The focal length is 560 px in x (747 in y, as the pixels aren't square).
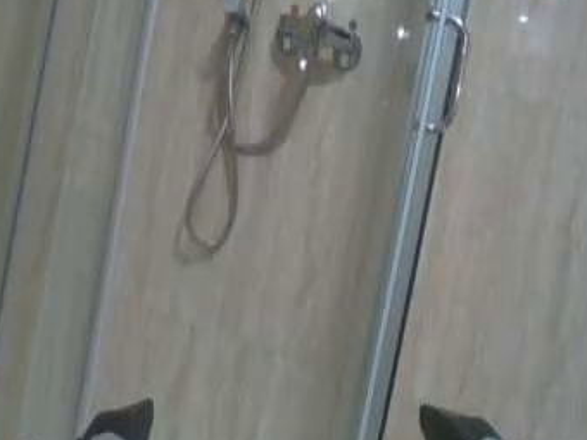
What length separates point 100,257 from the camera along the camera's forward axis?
683 millimetres

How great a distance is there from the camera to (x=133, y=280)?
1.435 meters

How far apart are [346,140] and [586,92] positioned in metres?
0.581

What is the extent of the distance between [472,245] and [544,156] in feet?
0.780

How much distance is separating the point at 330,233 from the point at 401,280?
0.432m

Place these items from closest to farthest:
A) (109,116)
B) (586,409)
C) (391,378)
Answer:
(109,116)
(391,378)
(586,409)

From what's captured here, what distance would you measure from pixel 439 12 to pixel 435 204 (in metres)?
0.438

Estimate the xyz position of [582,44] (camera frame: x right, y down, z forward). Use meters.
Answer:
(0.698, -0.320, 1.400)

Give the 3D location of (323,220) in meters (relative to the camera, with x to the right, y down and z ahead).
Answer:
(0.075, -0.002, 1.416)

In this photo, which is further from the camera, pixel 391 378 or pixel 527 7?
pixel 527 7

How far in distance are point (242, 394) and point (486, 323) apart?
0.613 meters

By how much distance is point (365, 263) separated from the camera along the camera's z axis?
1.403 meters

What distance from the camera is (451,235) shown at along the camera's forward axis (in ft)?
4.610

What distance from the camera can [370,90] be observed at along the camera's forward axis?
1428 millimetres

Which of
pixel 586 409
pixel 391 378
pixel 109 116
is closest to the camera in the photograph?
pixel 109 116

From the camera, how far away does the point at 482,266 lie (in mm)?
1399

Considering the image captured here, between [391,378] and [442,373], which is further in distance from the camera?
[442,373]

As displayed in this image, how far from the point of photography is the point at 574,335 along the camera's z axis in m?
1.381

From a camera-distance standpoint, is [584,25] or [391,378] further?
[584,25]

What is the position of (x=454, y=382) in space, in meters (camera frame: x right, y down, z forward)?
(0.394, 0.296, 1.392)

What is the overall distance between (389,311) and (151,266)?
69.5cm

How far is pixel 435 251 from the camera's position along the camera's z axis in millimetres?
1401

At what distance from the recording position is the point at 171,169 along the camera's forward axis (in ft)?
4.726
